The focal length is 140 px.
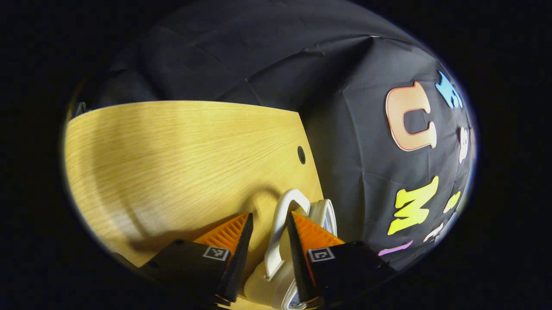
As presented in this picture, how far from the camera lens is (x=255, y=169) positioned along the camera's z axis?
0.178 m

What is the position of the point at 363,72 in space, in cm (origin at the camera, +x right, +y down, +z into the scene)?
(29.6, -32.2, 30.1)

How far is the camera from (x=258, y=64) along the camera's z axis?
1.070 ft

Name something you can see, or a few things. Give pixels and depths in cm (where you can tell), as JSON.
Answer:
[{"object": "wooden table", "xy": [151, 154]}, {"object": "suitcase", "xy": [263, 288]}, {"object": "white handle", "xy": [278, 226], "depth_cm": 12.1}]

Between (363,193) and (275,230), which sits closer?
(275,230)

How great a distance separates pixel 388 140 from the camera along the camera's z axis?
35.1cm

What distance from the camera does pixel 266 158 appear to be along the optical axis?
8.19 inches

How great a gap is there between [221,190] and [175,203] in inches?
1.98

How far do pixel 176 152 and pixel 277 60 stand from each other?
1.343ft

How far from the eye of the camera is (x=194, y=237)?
79mm

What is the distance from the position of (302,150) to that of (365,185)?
303 mm

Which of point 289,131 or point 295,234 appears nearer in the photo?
point 295,234

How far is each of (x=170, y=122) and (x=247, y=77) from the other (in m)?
0.383

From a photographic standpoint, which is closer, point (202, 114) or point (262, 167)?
point (202, 114)

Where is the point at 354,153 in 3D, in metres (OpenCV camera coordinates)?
(0.270, -0.013, 0.412)

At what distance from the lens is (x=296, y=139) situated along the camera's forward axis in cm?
35.3

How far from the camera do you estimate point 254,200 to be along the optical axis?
6.25 inches

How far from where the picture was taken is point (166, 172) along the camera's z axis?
0.079 meters
